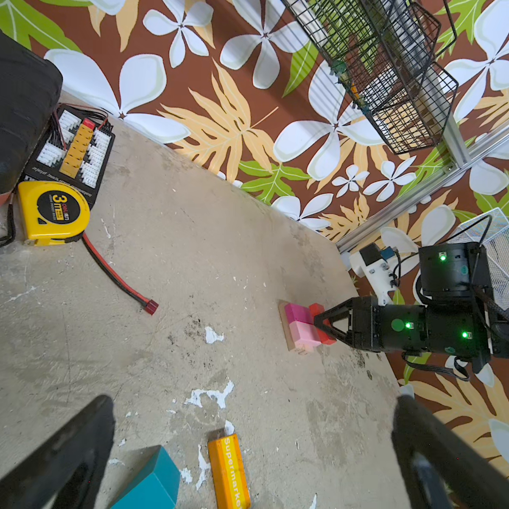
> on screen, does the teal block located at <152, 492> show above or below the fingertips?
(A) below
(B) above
A
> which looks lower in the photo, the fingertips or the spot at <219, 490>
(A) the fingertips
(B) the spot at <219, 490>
B
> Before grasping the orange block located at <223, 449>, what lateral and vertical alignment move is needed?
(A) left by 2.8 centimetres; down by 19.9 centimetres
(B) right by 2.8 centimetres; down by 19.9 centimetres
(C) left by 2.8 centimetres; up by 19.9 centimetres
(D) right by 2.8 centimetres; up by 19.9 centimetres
A
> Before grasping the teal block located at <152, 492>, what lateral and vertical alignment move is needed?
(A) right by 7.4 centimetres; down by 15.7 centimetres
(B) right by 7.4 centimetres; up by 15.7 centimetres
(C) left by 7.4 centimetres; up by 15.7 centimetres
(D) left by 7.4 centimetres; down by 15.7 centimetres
D
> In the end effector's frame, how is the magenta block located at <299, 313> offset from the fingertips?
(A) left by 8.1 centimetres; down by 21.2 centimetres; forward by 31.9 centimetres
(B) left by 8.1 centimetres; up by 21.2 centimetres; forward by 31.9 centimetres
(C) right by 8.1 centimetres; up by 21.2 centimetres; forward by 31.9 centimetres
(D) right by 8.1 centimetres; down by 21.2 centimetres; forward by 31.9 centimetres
D
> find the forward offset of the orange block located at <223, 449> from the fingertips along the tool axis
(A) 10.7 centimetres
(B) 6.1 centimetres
A
